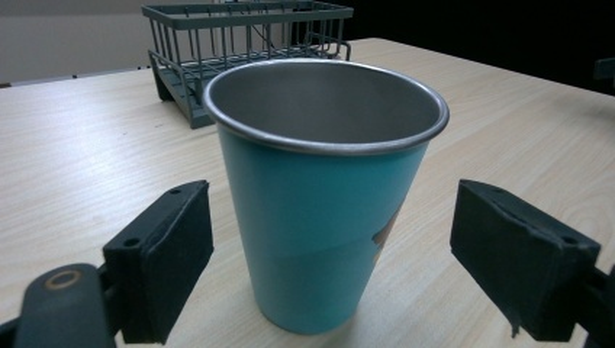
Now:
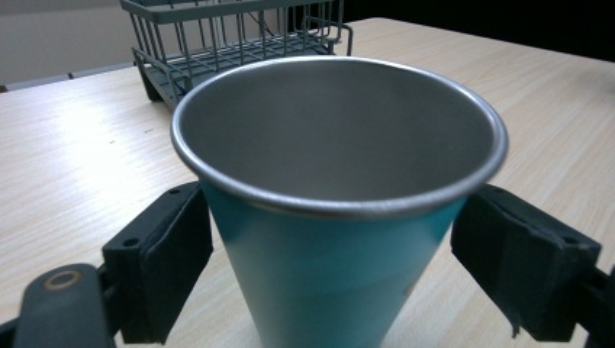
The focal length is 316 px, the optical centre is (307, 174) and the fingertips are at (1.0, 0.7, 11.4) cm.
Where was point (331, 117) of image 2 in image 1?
[325, 109]
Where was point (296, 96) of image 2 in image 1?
[298, 89]
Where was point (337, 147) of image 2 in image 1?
[329, 134]
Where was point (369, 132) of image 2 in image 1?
[355, 122]
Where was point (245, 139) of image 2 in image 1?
[255, 122]
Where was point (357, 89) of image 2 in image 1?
[347, 86]
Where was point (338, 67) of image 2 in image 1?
[333, 67]
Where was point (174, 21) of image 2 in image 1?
[190, 28]
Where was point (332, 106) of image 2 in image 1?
[327, 99]
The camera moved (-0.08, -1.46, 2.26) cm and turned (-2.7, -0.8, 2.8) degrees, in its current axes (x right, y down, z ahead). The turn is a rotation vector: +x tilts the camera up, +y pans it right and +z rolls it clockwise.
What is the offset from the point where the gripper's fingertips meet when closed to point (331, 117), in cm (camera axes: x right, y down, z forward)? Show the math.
In image 1: (325, 109)
Lens distortion: small
With the camera's turn undone = (325, 109) rotated by (2.7, 0.8, -2.8) degrees = (326, 92)
Disparity in y = 92 − 117 = -25 px
Pixels from centre = 92 − 174 = -82 px
Depth = (focal length × move down − pixels from centre × move ahead) ÷ disparity = (316 × (-1.46) − (-82) × 2.26) ÷ (-25) = (-461.36 − (-185.32)) ÷ (-25) = -276.04 ÷ (-25) = 11.0 cm
Right of the camera = (x − centre x) × depth ÷ focal length = (331 − 307) × 11.0 ÷ 316 = 0.8 cm
Down from the camera = (y − centre y) × depth ÷ focal length = (117 − 174) × 11.0 ÷ 316 = -2.0 cm
From the fingertips = (right, down, depth) − fingertips = (0.8, -2.0, 11.0) − (1.0, 0.7, 11.4) = (-0.2, -2.7, -0.4) cm
Would the fingertips close on that exact spot? no
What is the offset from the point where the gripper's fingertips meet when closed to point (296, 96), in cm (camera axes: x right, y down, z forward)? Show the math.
In image 1: (298, 89)
Lens distortion: small
With the camera's turn undone = (298, 89) rotated by (2.7, 0.8, -2.8) degrees = (298, 73)
Disparity in y = 73 − 96 = -23 px
Pixels from centre = 73 − 174 = -101 px
Depth = (focal length × move down − pixels from centre × move ahead) ÷ disparity = (316 × (-1.46) − (-101) × 2.26) ÷ (-23) = (-461.36 − (-228.26)) ÷ (-23) = -233.1 ÷ (-23) = 10.1 cm
Right of the camera = (x − centre x) × depth ÷ focal length = (296 − 307) × 10.1 ÷ 316 = -0.4 cm
Down from the camera = (y − centre y) × depth ÷ focal length = (96 − 174) × 10.1 ÷ 316 = -2.5 cm
From the fingertips = (right, down, depth) − fingertips = (-0.4, -2.5, 10.1) − (1.0, 0.7, 11.4) = (-1.4, -3.2, -1.3) cm
Would the fingertips close on that exact spot? no
